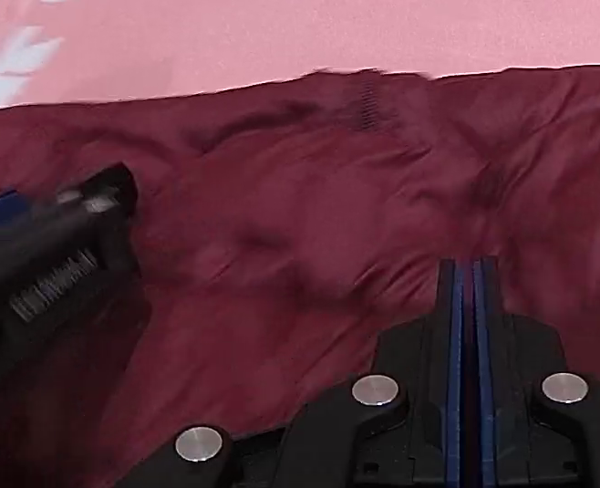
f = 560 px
The distance from the camera to the surface at (545, 463) is 2.6 inches.
Seen from the camera, the surface at (162, 51) lies at a depth of 12.5 inches.
Of the surface at (27, 242) and the surface at (509, 339), the lower depth value goes to the surface at (509, 339).
In camera coordinates, the surface at (241, 472) has a depth of 3.1 inches.
The estimated depth of the surface at (36, 243) from the camera is 4.5 inches.
The depth at the surface at (124, 94) is 12.1 inches.
